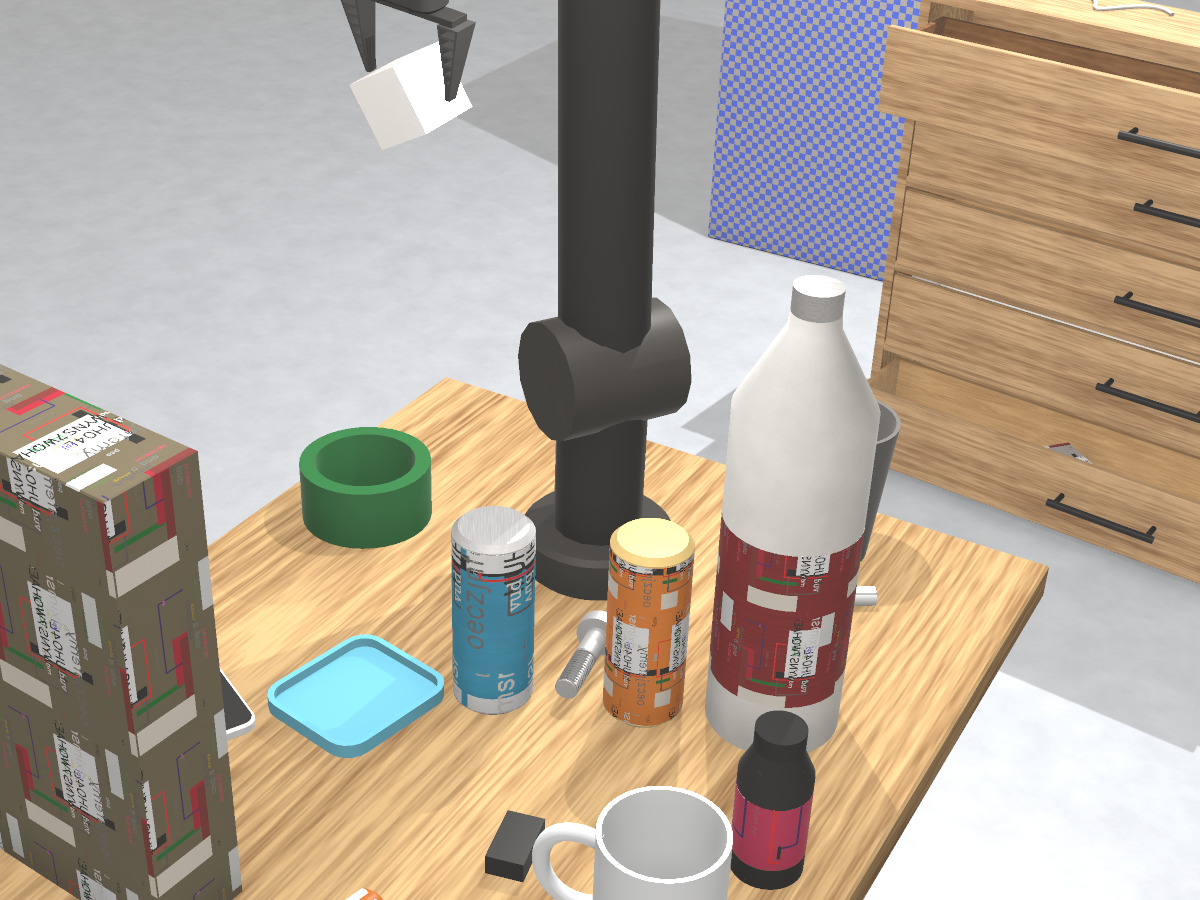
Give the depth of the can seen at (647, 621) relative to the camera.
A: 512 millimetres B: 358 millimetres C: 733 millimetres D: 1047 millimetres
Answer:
D
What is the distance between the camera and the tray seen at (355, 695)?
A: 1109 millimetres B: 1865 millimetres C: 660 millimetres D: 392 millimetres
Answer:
A
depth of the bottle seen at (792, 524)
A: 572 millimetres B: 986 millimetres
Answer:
B
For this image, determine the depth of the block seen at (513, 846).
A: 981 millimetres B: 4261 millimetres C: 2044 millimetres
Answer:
A
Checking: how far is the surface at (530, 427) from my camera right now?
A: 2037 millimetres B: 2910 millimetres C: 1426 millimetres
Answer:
C
